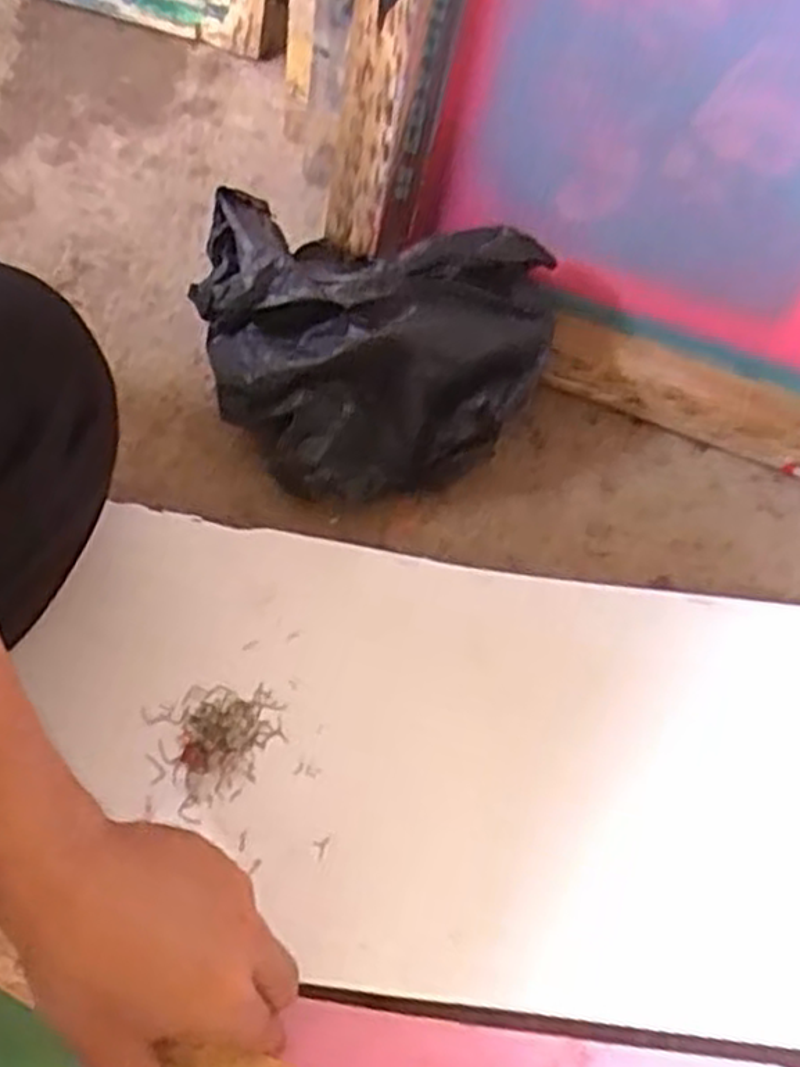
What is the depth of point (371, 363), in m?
0.52
